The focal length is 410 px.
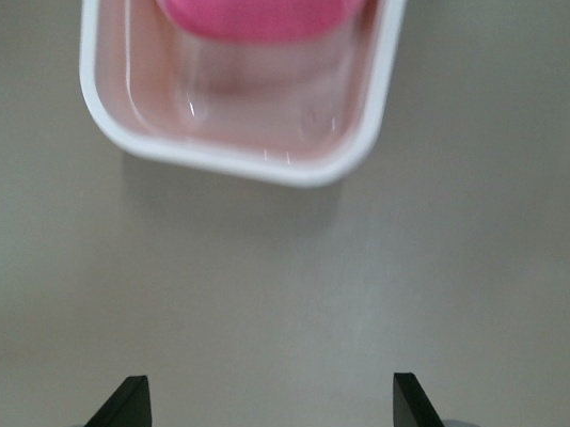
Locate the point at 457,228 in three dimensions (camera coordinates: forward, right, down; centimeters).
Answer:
(45.0, 19.1, 1.7)

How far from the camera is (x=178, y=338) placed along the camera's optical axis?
507 mm

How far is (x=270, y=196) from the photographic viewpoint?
0.47 meters

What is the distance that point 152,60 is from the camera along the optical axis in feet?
1.32

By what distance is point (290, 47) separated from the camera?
43.3cm

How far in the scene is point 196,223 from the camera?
48.4cm

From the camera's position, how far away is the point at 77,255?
1.667ft

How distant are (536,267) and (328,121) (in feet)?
0.92

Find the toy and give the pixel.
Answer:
(255, 5)

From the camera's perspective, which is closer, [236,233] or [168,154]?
[168,154]

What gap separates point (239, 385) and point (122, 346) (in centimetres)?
15.6

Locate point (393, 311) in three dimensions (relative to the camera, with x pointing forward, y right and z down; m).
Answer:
(0.470, 0.126, 0.113)

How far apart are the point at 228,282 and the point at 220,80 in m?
0.23

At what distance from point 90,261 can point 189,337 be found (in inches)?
6.02

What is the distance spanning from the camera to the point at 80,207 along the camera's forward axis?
1.636 feet

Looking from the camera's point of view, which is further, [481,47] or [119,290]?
[119,290]

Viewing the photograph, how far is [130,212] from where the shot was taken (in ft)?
1.62

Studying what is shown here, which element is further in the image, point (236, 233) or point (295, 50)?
point (236, 233)
